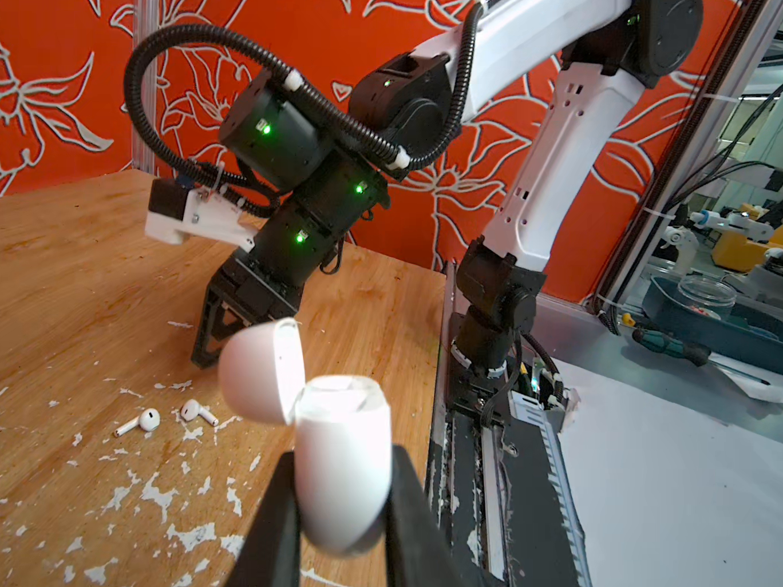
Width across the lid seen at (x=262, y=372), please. Around 0.019 m.
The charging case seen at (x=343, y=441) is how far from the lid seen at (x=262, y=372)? Around 0.022 m.
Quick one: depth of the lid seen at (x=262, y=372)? Around 0.082 m.
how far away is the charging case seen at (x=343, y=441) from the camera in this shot Around 0.073 m.
